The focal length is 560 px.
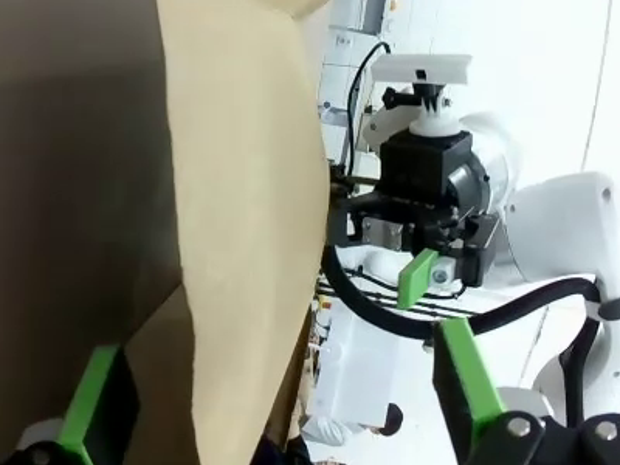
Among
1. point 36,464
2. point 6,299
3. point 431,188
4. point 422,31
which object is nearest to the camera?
point 36,464

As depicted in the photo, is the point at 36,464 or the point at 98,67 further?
the point at 98,67

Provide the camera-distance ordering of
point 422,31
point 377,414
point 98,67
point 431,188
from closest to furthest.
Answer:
point 98,67, point 431,188, point 377,414, point 422,31

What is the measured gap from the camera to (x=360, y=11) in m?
3.306

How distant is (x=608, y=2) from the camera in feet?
11.438

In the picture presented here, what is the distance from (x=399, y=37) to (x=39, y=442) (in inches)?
158.24

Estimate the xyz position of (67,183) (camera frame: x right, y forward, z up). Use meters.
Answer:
(-0.084, 0.182, 0.016)

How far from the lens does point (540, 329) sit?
426.6 cm

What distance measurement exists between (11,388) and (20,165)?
0.079 meters

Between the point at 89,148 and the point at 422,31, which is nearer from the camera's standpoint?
the point at 89,148

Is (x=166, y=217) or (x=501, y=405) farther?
(x=166, y=217)

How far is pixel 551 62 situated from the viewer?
3677 millimetres

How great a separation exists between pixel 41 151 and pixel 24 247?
0.103ft

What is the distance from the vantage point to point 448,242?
0.377 metres

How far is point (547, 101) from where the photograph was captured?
3.756 m

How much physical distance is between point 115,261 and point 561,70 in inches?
161.75

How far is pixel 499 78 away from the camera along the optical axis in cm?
376.2

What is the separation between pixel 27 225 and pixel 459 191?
314 millimetres

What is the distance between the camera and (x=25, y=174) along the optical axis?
15.4 cm

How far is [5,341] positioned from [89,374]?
0.189ft

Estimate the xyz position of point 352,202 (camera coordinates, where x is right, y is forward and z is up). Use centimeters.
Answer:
(3.2, 41.7, 2.2)

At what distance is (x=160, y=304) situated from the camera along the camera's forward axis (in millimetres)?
312

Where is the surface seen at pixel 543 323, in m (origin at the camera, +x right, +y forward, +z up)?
(1.887, 4.253, -0.752)
